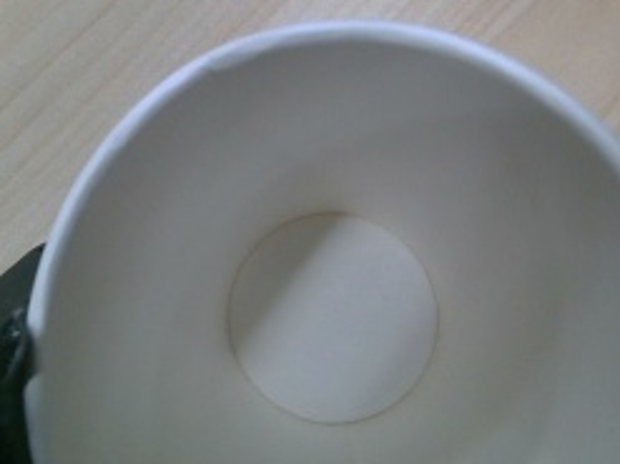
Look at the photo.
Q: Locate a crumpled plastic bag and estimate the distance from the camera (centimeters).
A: I don't see the crumpled plastic bag anywhere in the frame.
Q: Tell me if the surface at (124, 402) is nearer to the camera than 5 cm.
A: nope
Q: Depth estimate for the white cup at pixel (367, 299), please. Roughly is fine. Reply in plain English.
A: The camera sees the white cup at pixel (367, 299) at a depth of 13 cm.
